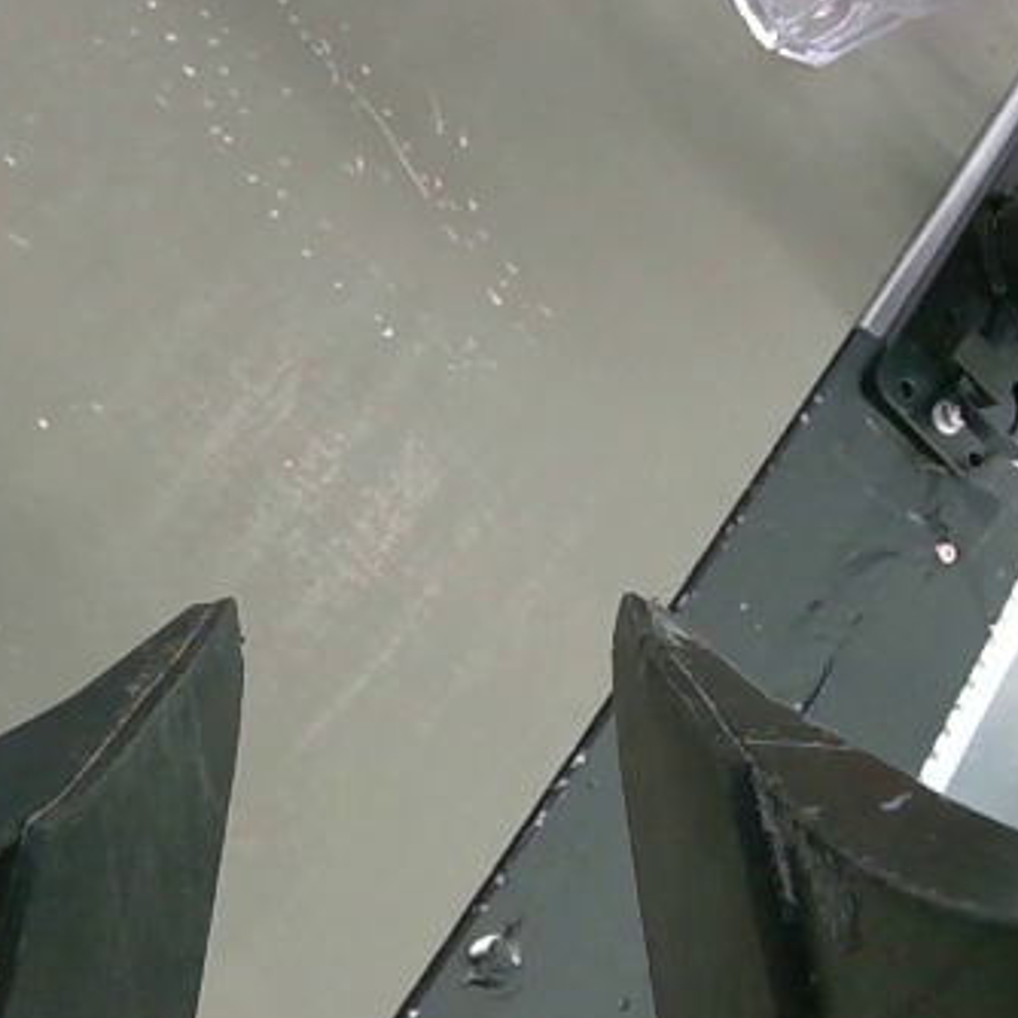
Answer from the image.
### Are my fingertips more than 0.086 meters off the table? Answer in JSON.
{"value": true}

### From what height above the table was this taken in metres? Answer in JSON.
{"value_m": 0.348}

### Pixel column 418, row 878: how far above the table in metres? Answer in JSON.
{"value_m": 0.000}

